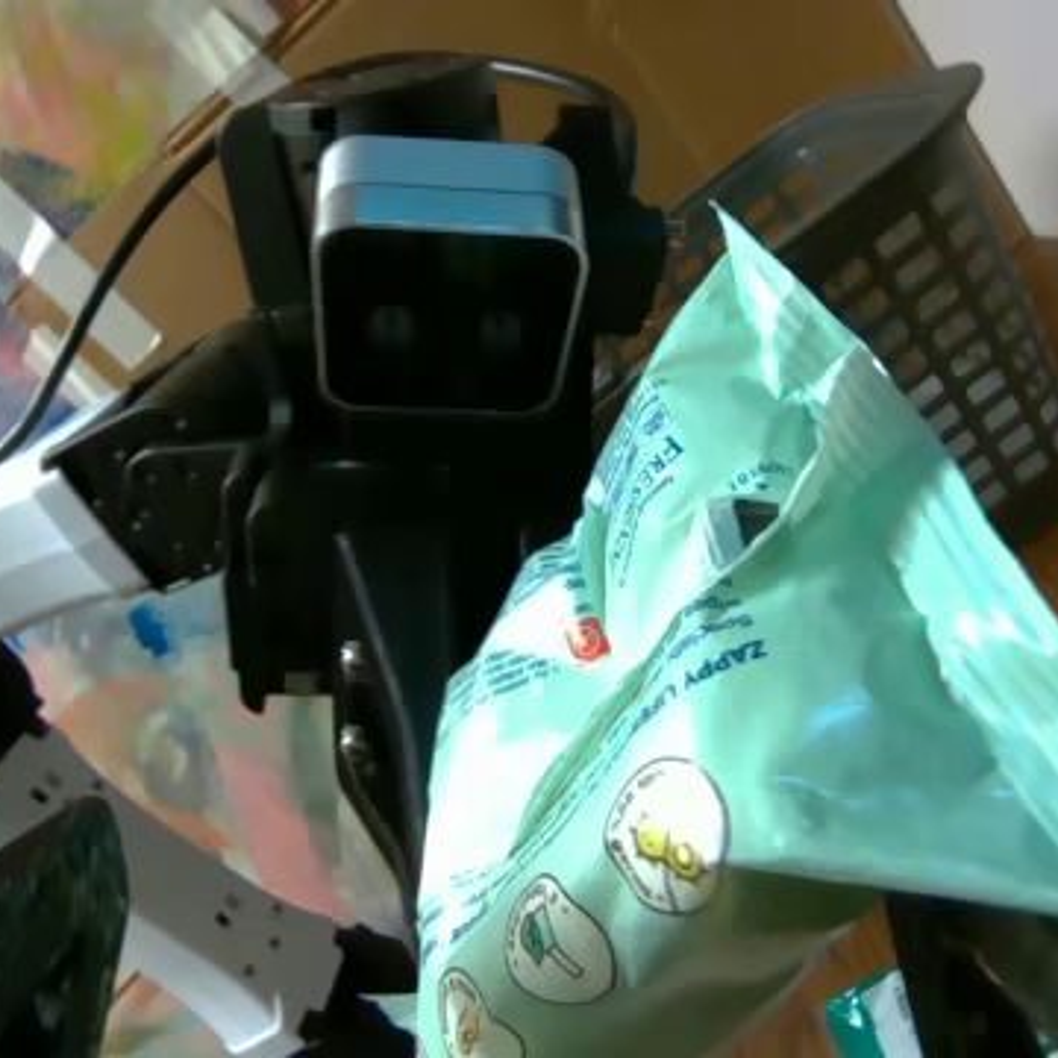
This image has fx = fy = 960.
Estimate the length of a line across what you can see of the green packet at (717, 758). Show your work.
Actual size ≈ 7.4 cm
Edges: (418, 1002), (993, 535)
Size in the image = √((993 - 418)² + (1002 - 535)²) = 741 px
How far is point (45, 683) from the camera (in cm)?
102.5
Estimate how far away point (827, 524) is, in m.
0.085
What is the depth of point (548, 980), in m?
0.088
